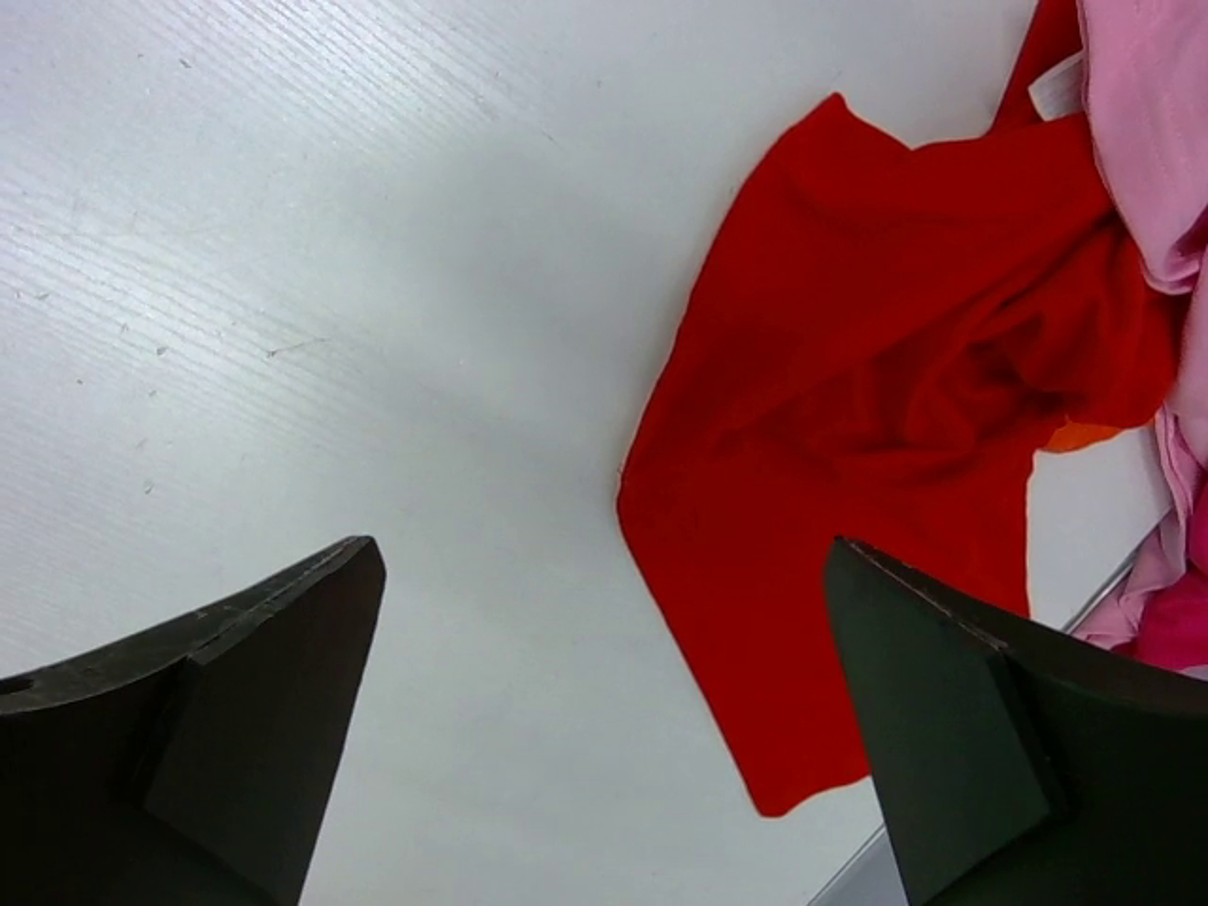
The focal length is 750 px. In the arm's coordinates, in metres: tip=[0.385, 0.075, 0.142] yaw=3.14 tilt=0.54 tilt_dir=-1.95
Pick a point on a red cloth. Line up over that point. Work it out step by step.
Red cloth: pixel (903, 316)
Where the gripper would land: (522, 379)
Error right in the picture ≈ 0.128 m
Error up in the picture ≈ 0.024 m
Picture right, in the arm's axes = (cos(yaw), sin(yaw)) = (cos(3.14), sin(3.14)) = (-1.000, 0.002)
Picture up, in the arm's axes = (-sin(yaw), cos(yaw)) = (-0.002, -1.000)
Move = error right · picture right + error up · picture up = 0.128 · (-1.000, 0.002) + 0.024 · (-0.002, -1.000) = (-0.128, -0.024) m
Goal = tip + move = (0.385, 0.075) + (-0.128, -0.024) = (0.257, 0.051) m
Distance to move = √((-0.128)² + (-0.024)²) = 0.130 m
Lined up already (within 0.02 m)? 0.130 ≥ 0.02, so no
